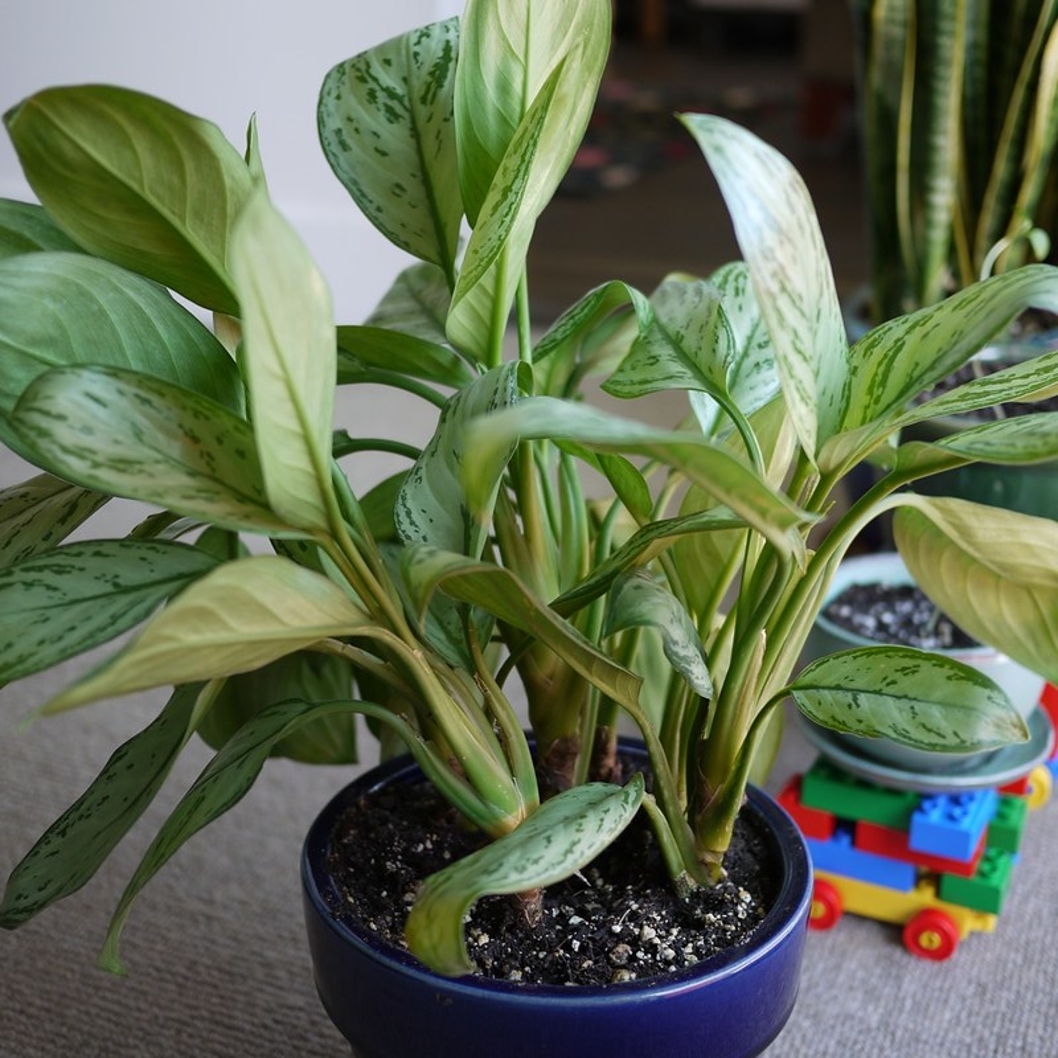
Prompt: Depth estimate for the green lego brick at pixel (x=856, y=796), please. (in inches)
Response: 37.8

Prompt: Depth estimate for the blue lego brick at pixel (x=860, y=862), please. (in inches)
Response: 37.9

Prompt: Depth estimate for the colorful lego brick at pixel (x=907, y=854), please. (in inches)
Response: 37.6

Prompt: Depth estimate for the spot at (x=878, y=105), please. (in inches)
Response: 50.1

